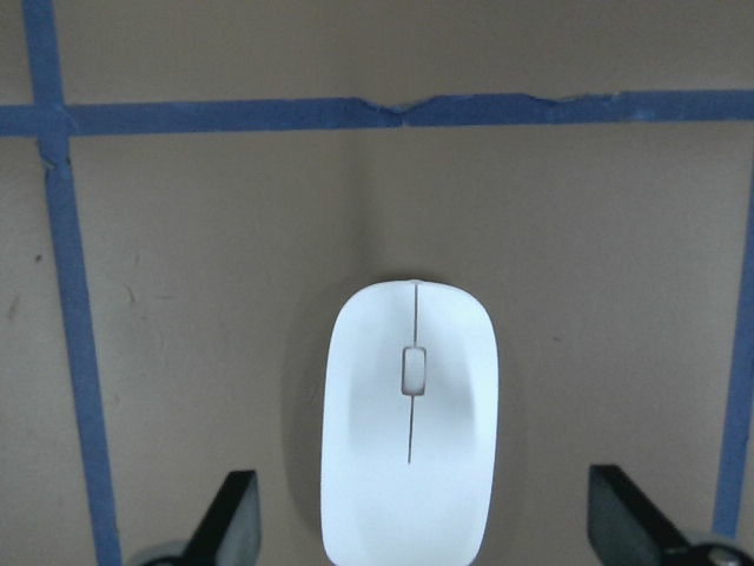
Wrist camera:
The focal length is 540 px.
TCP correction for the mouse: Left by 2mm, up by 13mm.
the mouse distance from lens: 181mm.
